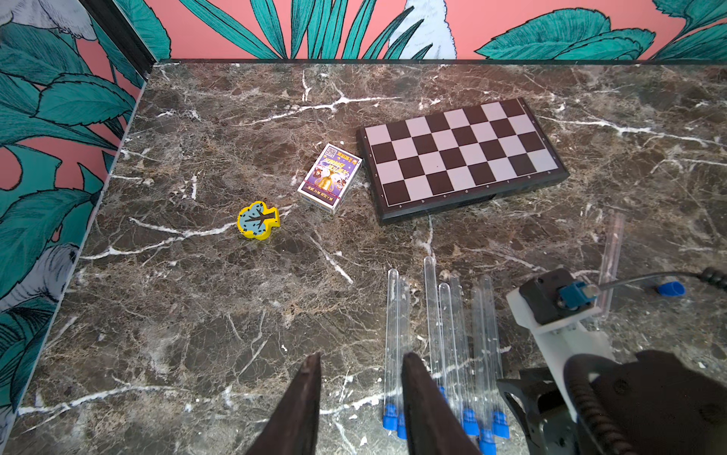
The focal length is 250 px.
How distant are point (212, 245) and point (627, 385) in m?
0.397

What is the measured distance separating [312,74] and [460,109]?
10.55 inches

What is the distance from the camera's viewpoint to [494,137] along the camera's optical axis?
38.6 centimetres

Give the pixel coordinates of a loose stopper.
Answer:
(670, 289)

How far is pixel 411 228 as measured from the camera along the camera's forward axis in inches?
14.21

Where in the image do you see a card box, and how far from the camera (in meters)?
(329, 176), 0.368 meters

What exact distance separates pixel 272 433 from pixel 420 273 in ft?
0.972

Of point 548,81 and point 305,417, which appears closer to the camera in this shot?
point 305,417

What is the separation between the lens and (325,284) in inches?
12.99

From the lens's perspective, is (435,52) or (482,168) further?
(435,52)

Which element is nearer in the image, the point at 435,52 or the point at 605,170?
the point at 605,170

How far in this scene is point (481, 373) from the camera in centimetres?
29.6

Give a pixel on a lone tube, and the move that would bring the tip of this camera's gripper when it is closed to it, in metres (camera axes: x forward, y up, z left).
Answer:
(611, 252), offset (0.257, 0.009, -0.352)

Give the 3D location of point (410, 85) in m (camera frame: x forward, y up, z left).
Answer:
(0.462, 0.230, -0.097)

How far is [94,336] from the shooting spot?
303 millimetres

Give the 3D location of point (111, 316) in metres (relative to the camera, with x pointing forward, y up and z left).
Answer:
(0.312, -0.110, 0.302)

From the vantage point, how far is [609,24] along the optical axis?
1.541ft

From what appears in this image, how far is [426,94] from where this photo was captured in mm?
455

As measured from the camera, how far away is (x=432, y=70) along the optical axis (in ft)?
1.565

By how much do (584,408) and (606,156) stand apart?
1.487 ft
